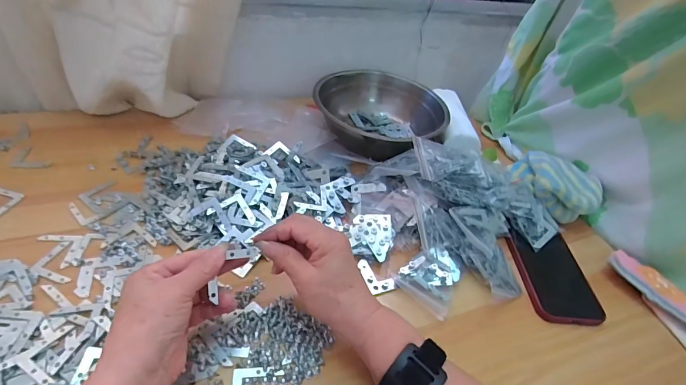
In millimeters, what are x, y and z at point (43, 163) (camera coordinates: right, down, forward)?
(-389, -38, 470)

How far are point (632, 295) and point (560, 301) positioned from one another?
4.33 inches

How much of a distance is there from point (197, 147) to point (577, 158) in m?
0.568

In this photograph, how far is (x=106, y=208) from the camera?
1.400 feet

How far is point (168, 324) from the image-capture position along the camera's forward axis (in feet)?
0.802

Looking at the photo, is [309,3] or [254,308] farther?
[309,3]

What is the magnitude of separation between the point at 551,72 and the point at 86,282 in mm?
649

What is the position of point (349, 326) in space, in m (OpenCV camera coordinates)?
(0.005, 0.105, 0.284)

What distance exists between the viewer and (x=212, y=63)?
22.39 inches

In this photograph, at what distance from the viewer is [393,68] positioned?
693 mm

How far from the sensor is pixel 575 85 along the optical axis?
51.8cm

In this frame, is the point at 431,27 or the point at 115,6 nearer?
the point at 115,6

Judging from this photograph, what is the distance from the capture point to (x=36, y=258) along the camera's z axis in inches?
14.37

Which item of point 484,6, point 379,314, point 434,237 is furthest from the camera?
point 484,6

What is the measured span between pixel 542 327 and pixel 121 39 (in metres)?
0.590

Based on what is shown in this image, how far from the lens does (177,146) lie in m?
0.523

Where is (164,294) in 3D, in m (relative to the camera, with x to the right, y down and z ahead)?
(-0.123, 0.070, 0.250)

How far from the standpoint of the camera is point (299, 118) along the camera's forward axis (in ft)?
2.025

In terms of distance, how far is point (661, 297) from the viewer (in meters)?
0.418

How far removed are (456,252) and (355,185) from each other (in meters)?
0.153

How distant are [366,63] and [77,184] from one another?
1.610 ft

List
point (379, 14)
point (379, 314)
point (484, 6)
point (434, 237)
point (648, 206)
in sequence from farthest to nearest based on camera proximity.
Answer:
point (484, 6), point (379, 14), point (648, 206), point (434, 237), point (379, 314)

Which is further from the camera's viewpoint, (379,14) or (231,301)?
(379,14)
